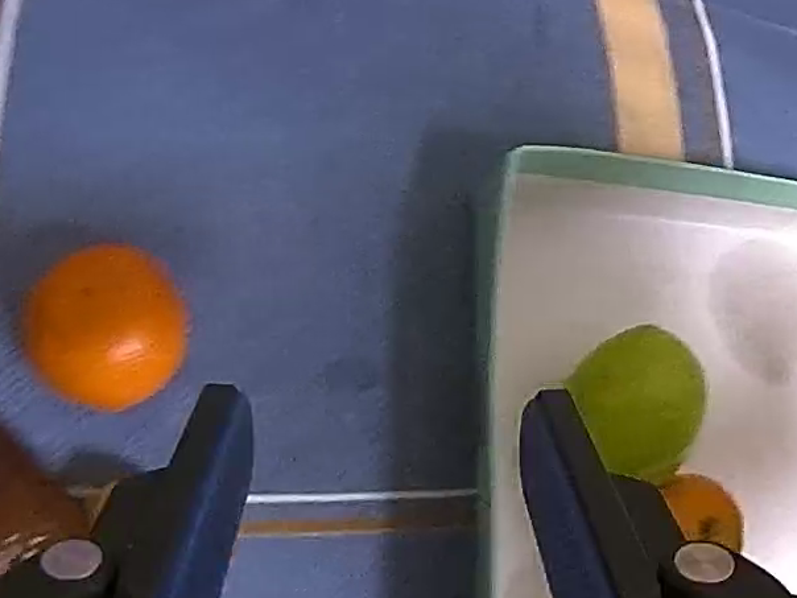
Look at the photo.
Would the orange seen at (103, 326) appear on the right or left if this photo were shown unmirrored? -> Left
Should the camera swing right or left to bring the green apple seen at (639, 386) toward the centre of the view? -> Right
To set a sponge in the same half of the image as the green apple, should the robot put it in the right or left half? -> Right
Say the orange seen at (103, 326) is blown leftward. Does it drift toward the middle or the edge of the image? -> The edge
